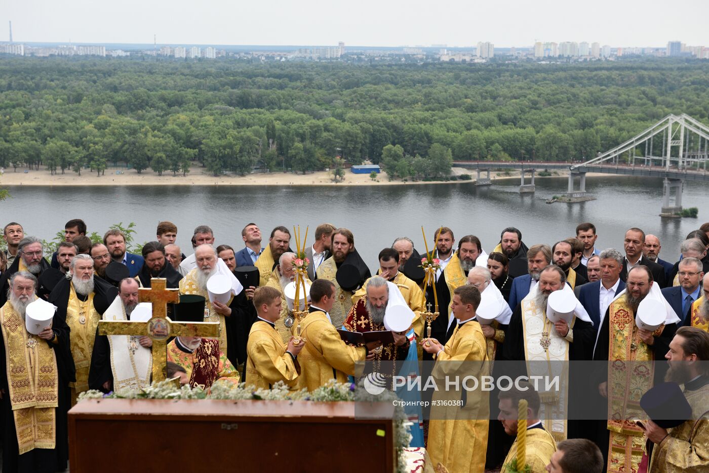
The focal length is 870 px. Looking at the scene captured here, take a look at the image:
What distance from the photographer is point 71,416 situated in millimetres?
2666

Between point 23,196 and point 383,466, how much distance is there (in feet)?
216

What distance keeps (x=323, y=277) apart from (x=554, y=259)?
6.01 ft

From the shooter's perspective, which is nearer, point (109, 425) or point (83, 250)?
point (109, 425)

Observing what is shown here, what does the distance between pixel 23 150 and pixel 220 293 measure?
3124 inches

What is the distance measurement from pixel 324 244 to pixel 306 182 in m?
69.9

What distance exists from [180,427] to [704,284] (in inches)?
153

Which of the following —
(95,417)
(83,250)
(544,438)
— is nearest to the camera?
(95,417)

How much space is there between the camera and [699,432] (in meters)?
3.72

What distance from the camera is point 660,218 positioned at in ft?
203

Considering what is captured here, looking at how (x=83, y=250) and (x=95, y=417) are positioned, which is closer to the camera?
(x=95, y=417)

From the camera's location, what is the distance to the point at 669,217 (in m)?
61.9

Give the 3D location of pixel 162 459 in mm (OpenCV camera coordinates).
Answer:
(-584, 679, 2662)

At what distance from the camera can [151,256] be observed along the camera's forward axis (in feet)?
22.0

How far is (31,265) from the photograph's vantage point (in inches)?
267

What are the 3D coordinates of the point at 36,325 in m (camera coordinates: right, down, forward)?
(-2.02, 0.56, 5.55)

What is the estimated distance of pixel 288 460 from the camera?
104 inches

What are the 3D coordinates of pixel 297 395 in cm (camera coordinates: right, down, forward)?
(-19, 53, 293)

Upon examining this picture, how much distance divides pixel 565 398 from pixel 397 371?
3.78 feet

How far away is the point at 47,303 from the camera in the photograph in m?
5.56

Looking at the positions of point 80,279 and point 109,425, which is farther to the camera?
point 80,279

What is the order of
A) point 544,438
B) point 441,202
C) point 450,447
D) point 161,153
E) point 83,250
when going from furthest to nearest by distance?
point 161,153
point 441,202
point 83,250
point 450,447
point 544,438

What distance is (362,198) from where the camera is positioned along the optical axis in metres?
66.9
